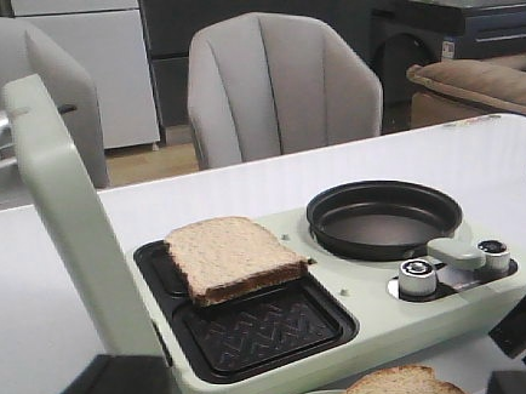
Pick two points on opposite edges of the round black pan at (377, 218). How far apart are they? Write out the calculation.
Actual size ≈ 15.7 cm
Opposite edges: (308, 220), (461, 220)
Size in the image = 461 - 308 = 153 px
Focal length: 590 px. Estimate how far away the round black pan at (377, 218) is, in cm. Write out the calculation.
Distance from the camera = focal length × actual size / size in the image = 590 × 15.7 / 153 = 60.5 cm
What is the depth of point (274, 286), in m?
0.534
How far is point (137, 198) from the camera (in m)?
0.866
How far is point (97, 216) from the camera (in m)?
0.327
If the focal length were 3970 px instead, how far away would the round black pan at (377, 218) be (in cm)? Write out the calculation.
Distance from the camera = focal length × actual size / size in the image = 3970 × 15.7 / 153 = 407.4 cm
